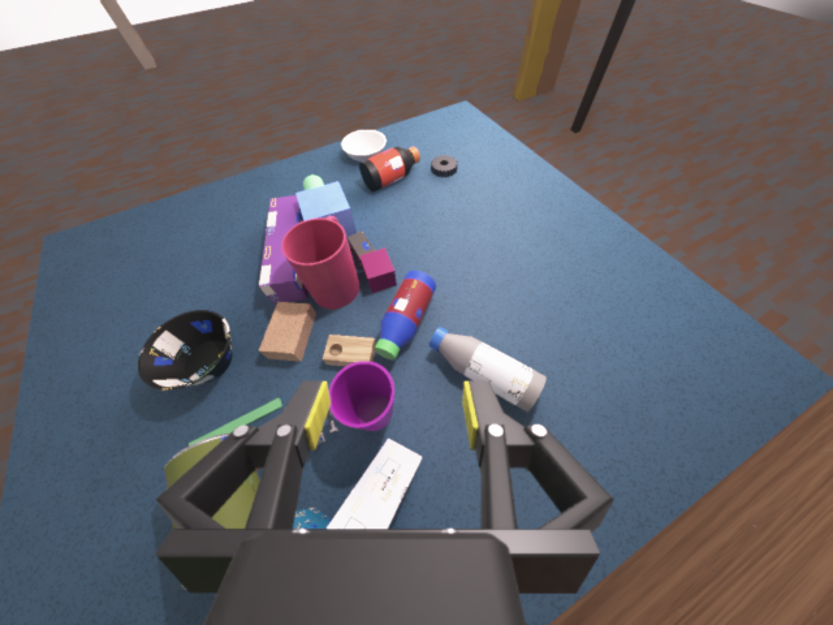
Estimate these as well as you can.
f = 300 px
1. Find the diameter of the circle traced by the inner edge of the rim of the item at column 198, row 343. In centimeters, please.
10.3 cm.
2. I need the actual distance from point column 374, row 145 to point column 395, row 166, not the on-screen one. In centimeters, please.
14.4 cm.
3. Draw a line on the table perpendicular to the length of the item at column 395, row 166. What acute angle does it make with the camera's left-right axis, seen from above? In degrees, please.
57 deg.
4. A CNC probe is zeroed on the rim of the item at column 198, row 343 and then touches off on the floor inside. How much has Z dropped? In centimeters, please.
4.4 cm.
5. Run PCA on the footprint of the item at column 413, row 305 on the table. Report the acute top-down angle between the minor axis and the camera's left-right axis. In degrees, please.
26 deg.
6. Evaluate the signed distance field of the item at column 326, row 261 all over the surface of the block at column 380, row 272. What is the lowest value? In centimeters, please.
1.3 cm.
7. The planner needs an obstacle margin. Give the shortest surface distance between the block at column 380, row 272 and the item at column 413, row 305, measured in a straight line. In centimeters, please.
1.6 cm.
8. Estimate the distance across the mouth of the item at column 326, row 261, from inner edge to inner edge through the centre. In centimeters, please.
7.6 cm.
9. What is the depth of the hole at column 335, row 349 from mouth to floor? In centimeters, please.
1.2 cm.
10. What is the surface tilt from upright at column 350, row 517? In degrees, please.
51 deg.
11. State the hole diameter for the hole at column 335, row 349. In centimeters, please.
1.8 cm.
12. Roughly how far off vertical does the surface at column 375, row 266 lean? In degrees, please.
90 deg.
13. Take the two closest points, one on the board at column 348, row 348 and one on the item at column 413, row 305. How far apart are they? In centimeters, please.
0.5 cm.
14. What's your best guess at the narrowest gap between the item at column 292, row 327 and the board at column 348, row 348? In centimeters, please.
3.5 cm.
